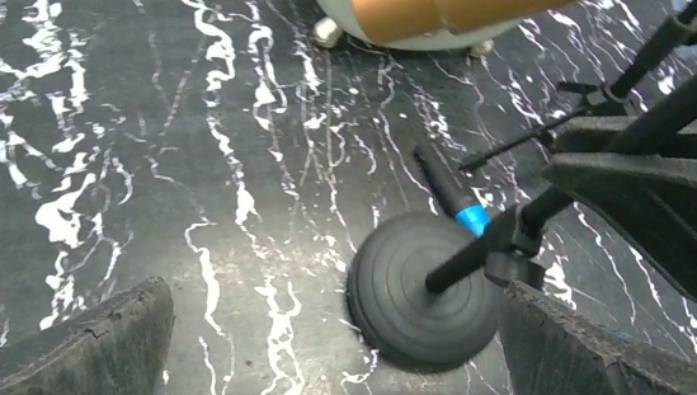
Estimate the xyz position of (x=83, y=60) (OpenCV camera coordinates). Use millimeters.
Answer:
(-214, -110, 444)

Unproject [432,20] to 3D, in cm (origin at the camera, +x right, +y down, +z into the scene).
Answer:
(2.0, -4.2, 13.4)

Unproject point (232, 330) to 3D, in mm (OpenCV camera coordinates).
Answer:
(-75, 87, 354)

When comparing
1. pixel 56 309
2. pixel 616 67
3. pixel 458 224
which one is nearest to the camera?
pixel 56 309

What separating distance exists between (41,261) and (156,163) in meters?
0.105

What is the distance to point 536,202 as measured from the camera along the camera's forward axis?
25.3 centimetres

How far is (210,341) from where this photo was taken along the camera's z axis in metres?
0.346

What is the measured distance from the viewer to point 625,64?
606mm

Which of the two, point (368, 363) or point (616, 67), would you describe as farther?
point (616, 67)

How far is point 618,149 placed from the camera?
0.202m

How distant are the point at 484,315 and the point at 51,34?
408 millimetres

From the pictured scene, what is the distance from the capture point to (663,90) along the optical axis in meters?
0.596

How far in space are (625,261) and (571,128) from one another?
0.289 metres

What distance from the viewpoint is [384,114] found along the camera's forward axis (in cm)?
48.4

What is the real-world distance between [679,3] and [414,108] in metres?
0.443

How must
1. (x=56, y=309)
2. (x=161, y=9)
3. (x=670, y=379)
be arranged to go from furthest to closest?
(x=161, y=9)
(x=56, y=309)
(x=670, y=379)

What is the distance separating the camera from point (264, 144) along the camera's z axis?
0.440 metres

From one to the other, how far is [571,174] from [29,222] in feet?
1.098

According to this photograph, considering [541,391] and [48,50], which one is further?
[48,50]

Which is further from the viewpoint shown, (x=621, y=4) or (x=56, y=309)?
(x=621, y=4)

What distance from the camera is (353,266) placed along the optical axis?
0.389 metres

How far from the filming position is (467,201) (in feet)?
1.422
